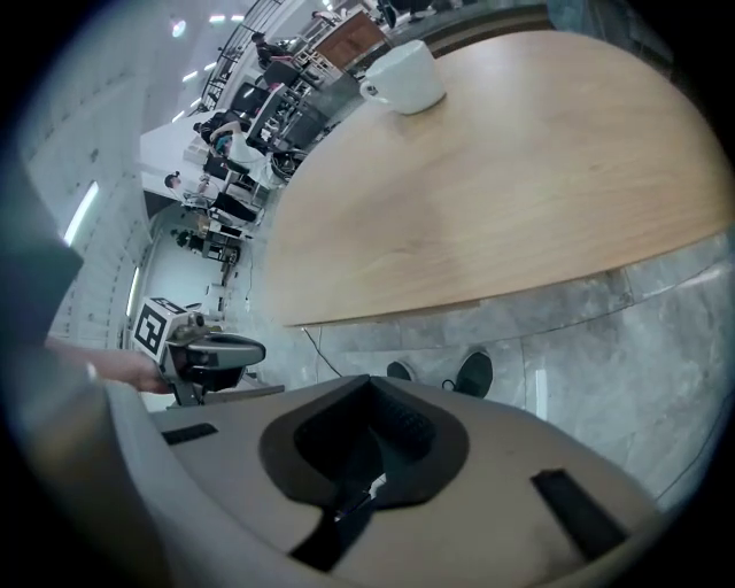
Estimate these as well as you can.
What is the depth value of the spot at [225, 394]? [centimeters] 91.5 cm
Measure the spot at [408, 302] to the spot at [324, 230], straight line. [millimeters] 213 mm
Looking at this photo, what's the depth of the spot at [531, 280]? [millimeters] 104 mm
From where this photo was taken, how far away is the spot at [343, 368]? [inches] 33.8 in
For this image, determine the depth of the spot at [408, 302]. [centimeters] 17.8 cm
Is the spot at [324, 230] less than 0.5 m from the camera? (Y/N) Y
